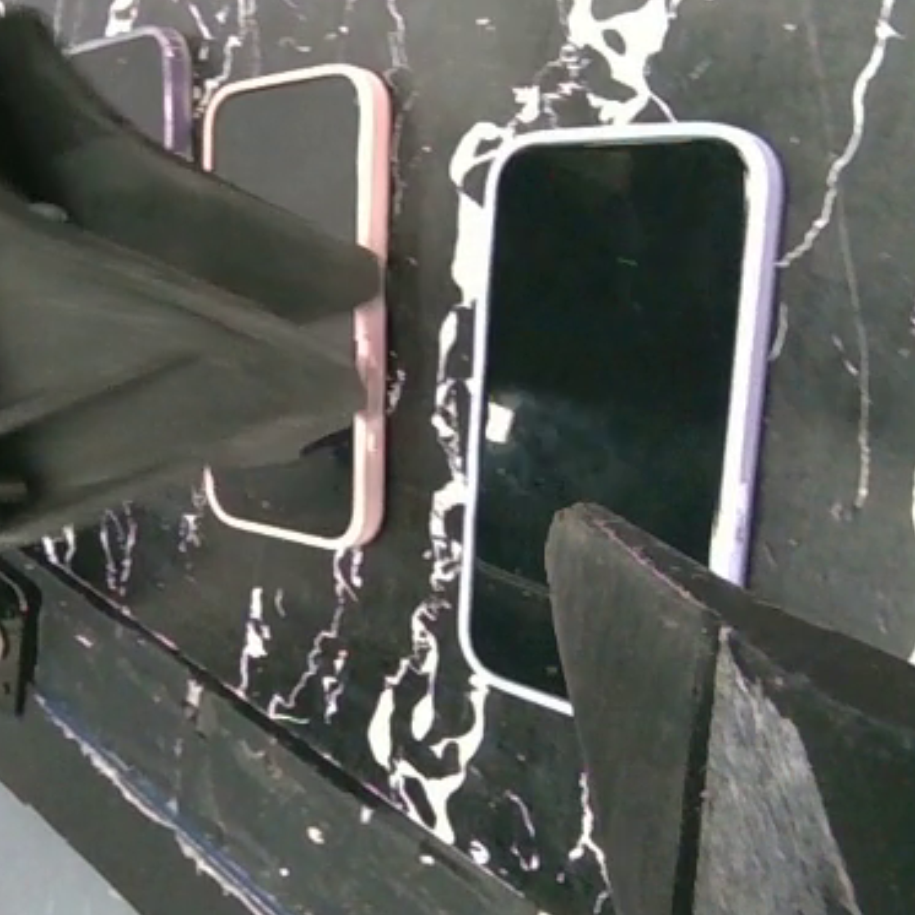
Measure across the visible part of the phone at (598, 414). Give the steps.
Physical size ≈ 7.5 cm
Endpoints: (475, 403), (758, 429)
Size in the image = sqrt((758 - 475)^2 + (429 - 403)^2) = 284 px
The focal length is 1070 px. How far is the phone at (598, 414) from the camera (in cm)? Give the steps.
Distance = focal length * physical size / size in the image = 1070 * 7.5 / 284 = 28.3 cm
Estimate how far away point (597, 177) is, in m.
0.267
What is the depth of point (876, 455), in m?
0.232
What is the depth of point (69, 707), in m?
0.489
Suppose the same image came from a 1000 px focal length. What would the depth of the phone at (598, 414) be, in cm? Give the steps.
Distance = focal length * physical size / size in the image = 1000 * 7.5 / 284 = 26.4 cm
